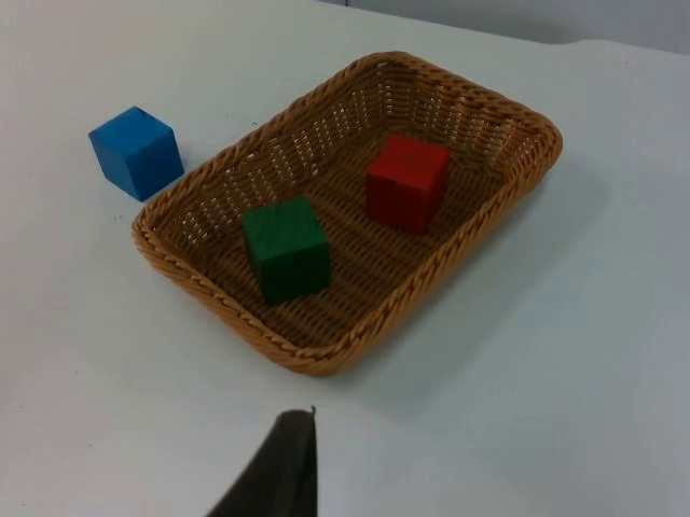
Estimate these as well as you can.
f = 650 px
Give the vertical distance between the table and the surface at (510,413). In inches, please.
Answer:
Its height is 0.0 in.
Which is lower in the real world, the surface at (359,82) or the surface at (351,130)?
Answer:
It's the surface at (351,130).
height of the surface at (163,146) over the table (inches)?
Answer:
Its height is 1.6 in.
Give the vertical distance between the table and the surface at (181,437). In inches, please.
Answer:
Its height is 0.0 in.
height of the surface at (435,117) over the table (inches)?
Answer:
It's 1.4 in up.
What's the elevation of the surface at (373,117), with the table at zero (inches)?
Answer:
Its height is 1.0 in.
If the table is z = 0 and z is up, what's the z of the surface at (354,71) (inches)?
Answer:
Its height is 2.7 in.
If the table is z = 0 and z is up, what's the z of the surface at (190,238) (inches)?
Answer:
Its height is 1.2 in.
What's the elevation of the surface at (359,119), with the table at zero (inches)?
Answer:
Its height is 1.1 in.
